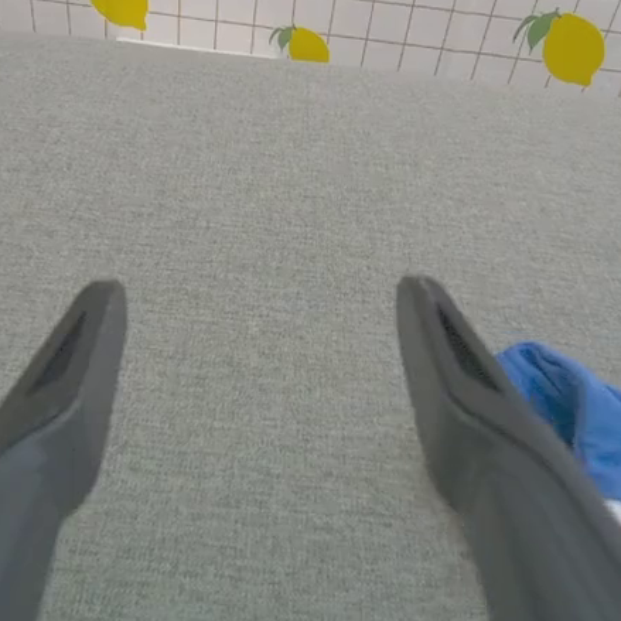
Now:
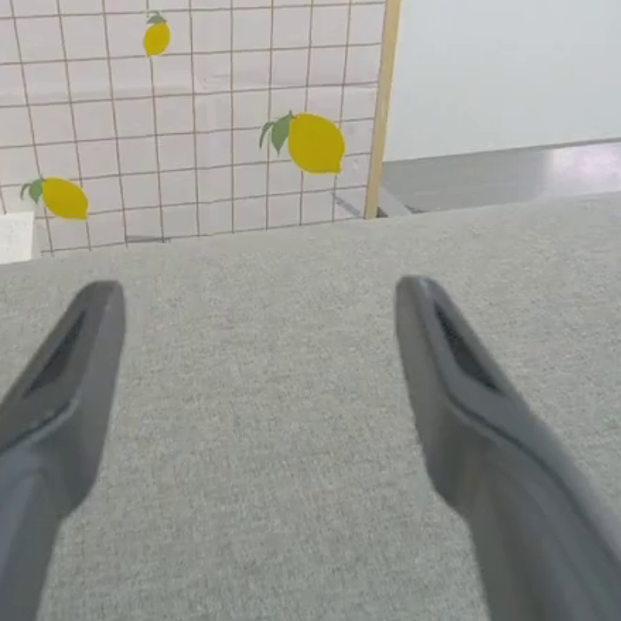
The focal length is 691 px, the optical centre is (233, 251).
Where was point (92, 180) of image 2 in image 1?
[339, 38]
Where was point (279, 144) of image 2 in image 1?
[534, 42]
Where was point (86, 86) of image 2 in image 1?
out of view
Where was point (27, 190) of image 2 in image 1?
[277, 35]
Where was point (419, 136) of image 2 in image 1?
out of view
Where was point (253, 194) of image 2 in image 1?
[491, 88]
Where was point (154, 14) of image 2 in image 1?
out of view
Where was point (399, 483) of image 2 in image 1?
out of view
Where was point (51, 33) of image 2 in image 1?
out of view
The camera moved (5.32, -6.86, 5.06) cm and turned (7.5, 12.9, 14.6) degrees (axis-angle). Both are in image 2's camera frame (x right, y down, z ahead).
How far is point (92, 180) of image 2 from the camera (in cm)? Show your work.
Match in image 1: (339, 38)
Lens distortion: small
With the camera's turn undone = (339, 38) rotated by (-7.5, -12.9, -14.6) degrees = (139, 134)
Parallax in x = 139 − 92 = 47 px
Pixels from centre = 139 − 233 = -94 px
Depth = (focal length × move right − pixels from centre × move ahead) ÷ parallax = (691 × 5.32 − (-94) × 5.06) ÷ 47 = (3676.12 − (-475.64)) ÷ 47 = 4151.76 ÷ 47 = 88.3 cm
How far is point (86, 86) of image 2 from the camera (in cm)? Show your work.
Match in image 1: out of view, so can't triangulate
Depth by eye ≈ 82.6 cm
